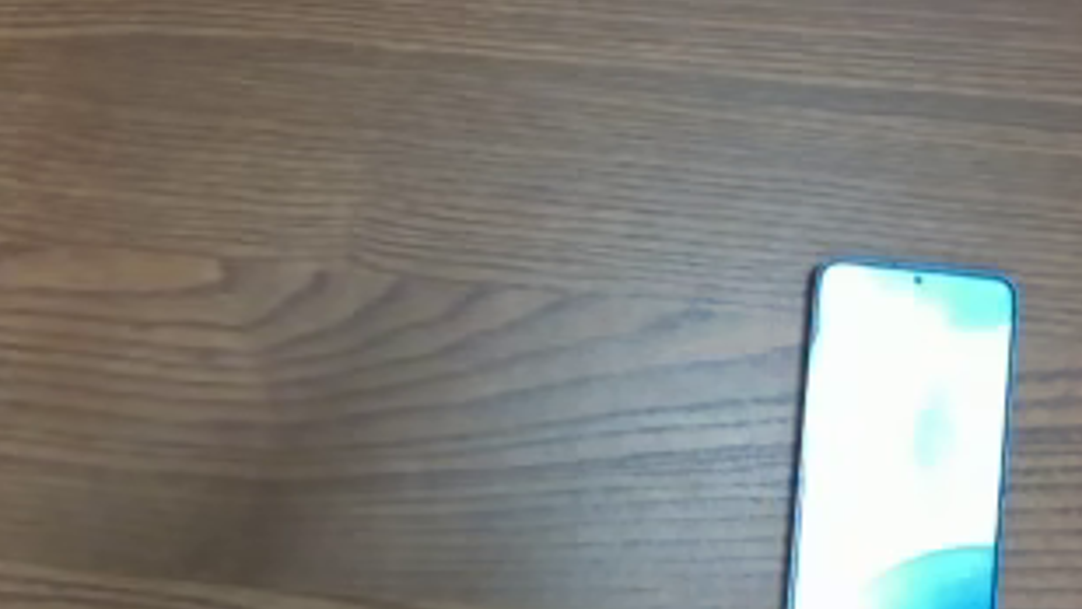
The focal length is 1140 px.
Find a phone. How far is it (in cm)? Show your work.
Position in the image: (912, 323)
Edge pixels: (800, 470), (1002, 487)
Size in the image = √((1002 − 800)² + (487 − 470)²) = 203 px
Real size ≈ 7.5 cm
Depth = focal length × real size ÷ size in the image = 1140 × 7.5 ÷ 203 = 42.1 cm
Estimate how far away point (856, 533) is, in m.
0.417
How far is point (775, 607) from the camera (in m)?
0.423
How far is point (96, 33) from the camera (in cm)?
44.3
